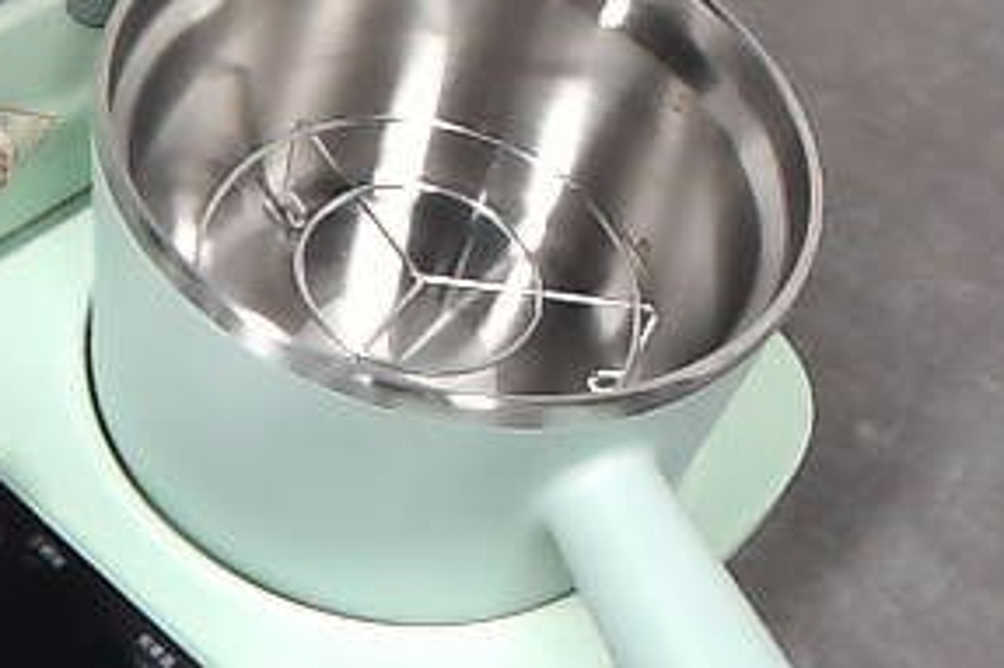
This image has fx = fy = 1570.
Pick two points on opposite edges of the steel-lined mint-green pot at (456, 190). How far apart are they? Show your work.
Real size ≈ 14.1 cm
Opposite edges: (96, 372), (732, 390)
Size in pixels = √((732 − 96)² + (390 − 372)²) = 636 px
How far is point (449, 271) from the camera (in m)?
0.39
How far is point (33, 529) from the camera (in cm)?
35.3
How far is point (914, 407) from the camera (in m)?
0.50
